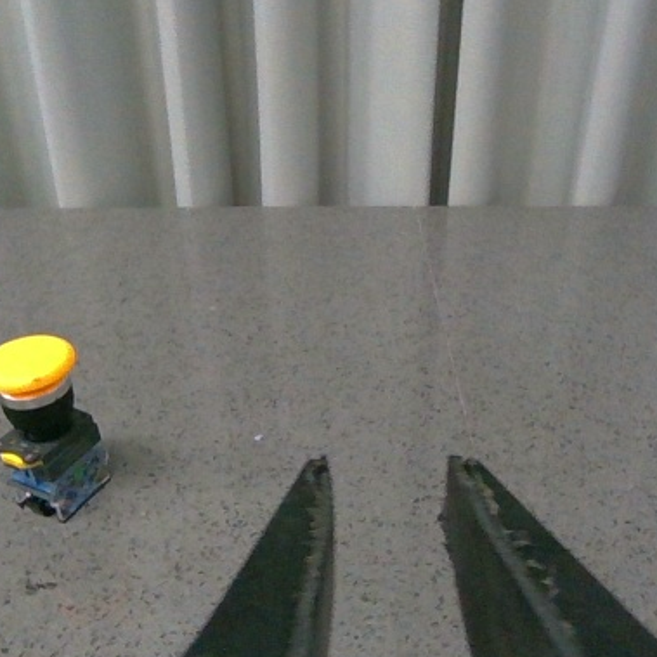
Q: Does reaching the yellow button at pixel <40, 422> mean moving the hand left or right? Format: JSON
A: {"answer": "left"}
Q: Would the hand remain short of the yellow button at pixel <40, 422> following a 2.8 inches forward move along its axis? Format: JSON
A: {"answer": true}
